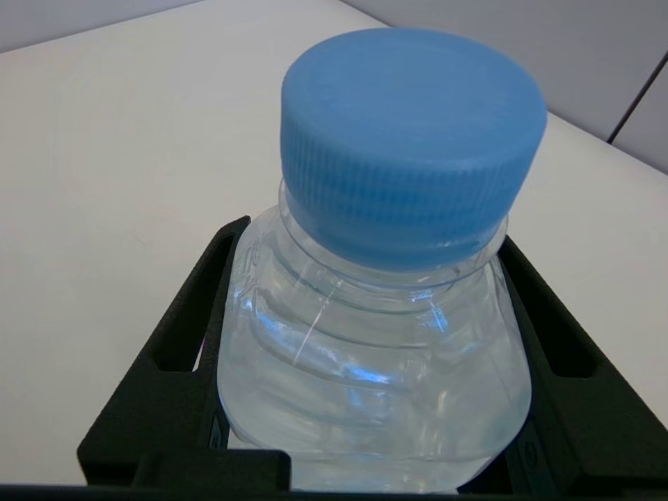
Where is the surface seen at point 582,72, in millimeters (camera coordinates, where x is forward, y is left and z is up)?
(377, -203, 147)

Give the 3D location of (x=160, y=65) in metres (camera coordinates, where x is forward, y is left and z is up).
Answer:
(0.446, 0.176, 0.188)

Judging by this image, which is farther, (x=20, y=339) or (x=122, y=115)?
(x=122, y=115)

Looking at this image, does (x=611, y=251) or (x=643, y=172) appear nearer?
(x=611, y=251)

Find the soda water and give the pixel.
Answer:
[375, 335]

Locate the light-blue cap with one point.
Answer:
(410, 139)

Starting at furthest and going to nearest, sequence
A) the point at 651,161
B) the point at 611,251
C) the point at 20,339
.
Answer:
the point at 651,161
the point at 611,251
the point at 20,339

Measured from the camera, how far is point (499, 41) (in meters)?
0.416

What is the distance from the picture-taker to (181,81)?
430 mm

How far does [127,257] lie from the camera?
0.916 feet

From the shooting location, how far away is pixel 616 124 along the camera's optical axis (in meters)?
0.377

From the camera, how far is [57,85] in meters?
0.406

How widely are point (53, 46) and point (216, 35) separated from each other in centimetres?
16.9

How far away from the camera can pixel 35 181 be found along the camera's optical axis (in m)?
0.319

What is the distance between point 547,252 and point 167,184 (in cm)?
27.4

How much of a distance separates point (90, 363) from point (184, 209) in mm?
123

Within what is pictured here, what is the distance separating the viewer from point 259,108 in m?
0.408

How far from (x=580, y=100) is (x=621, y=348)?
22.7 cm

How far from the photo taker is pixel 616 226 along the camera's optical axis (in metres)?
0.335
